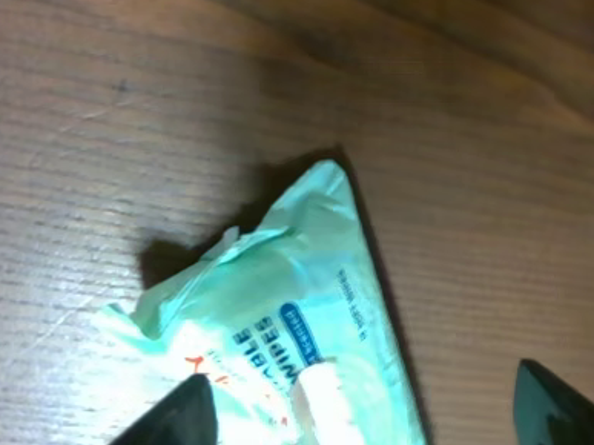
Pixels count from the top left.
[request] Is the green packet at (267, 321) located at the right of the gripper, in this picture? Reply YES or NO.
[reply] NO
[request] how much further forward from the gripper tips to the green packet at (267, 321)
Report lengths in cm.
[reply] 3.3 cm from the fingertips.
